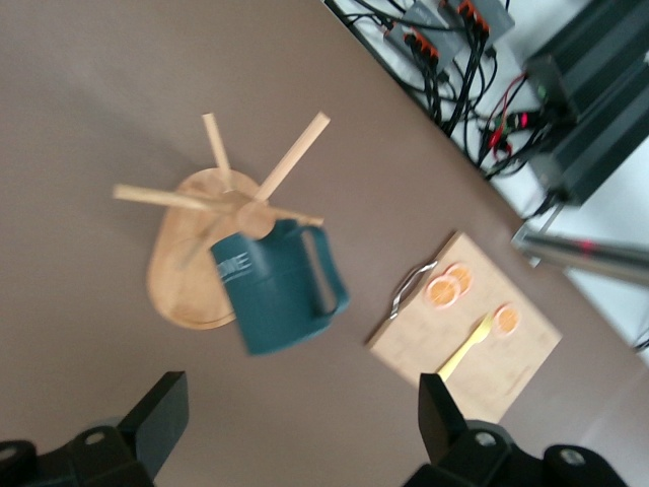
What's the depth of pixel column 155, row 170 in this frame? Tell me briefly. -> 48.8 centimeters.
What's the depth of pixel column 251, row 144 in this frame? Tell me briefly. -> 51.9 centimeters.
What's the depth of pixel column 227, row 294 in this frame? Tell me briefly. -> 31.7 centimeters.
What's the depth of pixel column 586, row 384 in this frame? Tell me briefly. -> 82.3 centimeters.
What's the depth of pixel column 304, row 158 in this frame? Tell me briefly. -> 54.5 centimeters.
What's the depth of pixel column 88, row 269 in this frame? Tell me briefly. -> 48.5 centimeters.
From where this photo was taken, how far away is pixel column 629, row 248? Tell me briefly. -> 52.5 centimeters from the camera.
